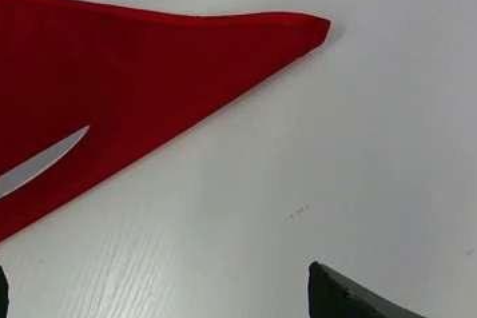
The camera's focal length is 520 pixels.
From the fingertips, the distance to the knife comes to 12.0 inches.
